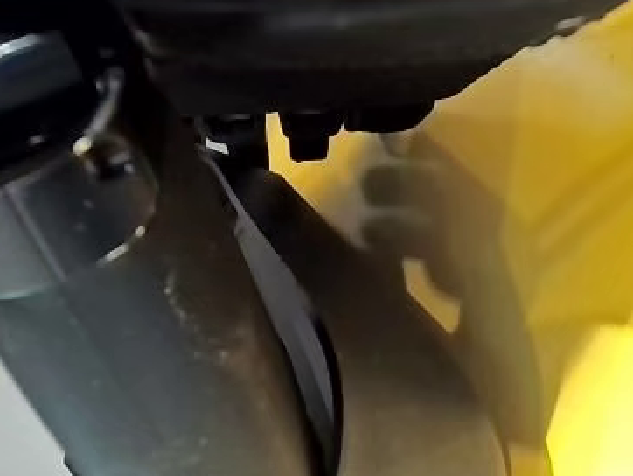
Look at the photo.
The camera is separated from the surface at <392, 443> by 73mm.
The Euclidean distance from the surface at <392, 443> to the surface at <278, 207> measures 49mm.
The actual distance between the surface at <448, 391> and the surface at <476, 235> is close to 50mm.
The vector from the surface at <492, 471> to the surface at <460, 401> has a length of 12mm.
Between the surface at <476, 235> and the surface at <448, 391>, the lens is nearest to the surface at <448, 391>.
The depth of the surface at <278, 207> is 103mm.
